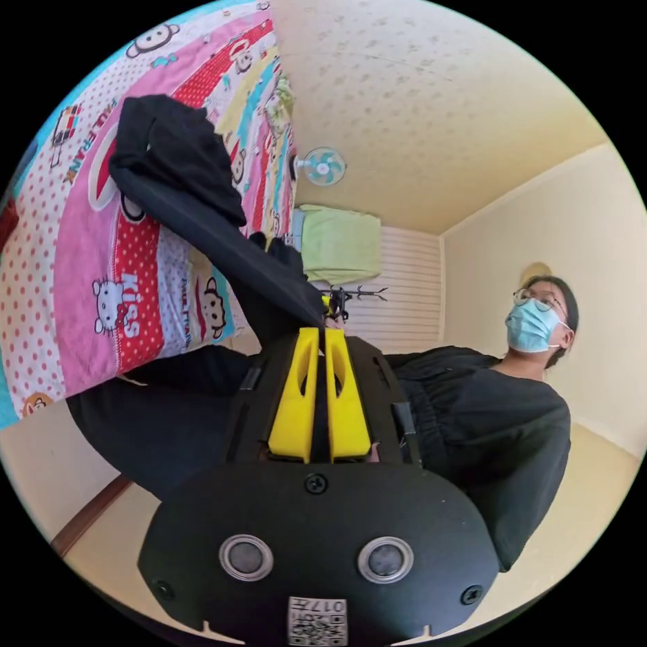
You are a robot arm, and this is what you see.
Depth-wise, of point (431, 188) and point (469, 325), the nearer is point (431, 188).
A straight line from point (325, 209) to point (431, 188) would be 1.34 m long.
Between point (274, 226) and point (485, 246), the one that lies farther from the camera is point (485, 246).
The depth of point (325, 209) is 2.32 m.
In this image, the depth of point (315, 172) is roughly 1.33 m.
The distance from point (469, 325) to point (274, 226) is 2.61 m.
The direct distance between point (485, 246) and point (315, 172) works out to 2.14 m.
